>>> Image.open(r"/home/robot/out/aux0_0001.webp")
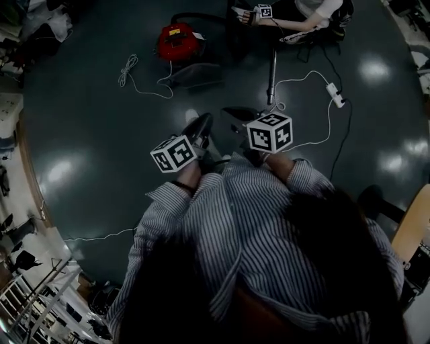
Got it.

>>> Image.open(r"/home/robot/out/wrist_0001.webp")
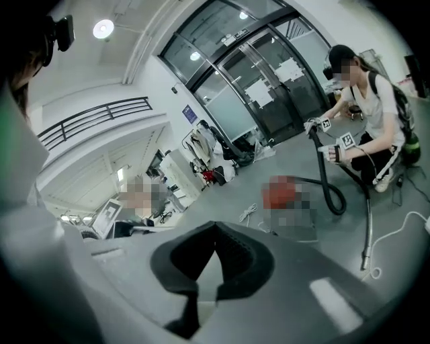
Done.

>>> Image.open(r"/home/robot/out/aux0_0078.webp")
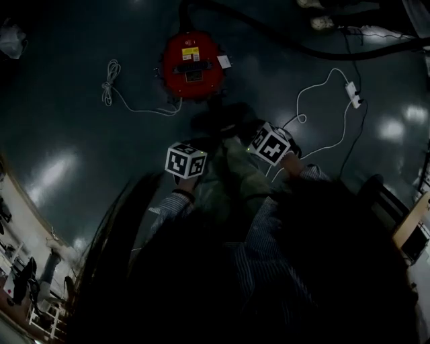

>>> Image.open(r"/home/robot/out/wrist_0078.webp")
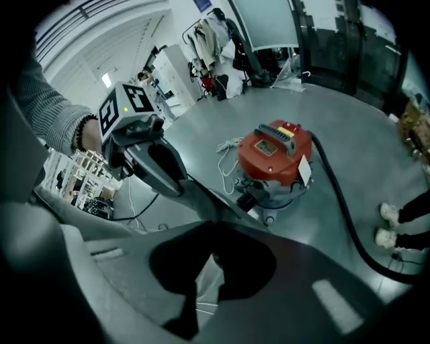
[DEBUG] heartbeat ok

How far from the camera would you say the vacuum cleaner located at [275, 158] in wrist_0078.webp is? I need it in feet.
~0.8 feet.

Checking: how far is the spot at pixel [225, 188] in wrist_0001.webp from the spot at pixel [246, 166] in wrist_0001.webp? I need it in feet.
~2.5 feet.

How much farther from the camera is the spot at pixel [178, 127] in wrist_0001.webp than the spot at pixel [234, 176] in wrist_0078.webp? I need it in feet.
6.7 feet.

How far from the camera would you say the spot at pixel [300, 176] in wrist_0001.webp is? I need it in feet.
~3.4 feet.

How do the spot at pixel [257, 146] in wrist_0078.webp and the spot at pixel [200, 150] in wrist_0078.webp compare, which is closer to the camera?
The spot at pixel [257, 146] in wrist_0078.webp.

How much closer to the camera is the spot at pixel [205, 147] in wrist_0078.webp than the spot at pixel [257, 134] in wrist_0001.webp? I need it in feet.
4.9 feet.

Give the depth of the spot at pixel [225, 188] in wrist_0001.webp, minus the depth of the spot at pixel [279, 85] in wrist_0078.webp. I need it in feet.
3.4 feet.

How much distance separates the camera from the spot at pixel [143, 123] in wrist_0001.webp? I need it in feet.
~7.4 feet.

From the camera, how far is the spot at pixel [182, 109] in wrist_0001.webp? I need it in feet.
~8.1 feet.

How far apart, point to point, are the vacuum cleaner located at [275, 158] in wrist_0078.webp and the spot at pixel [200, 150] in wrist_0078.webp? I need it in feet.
~3.1 feet.

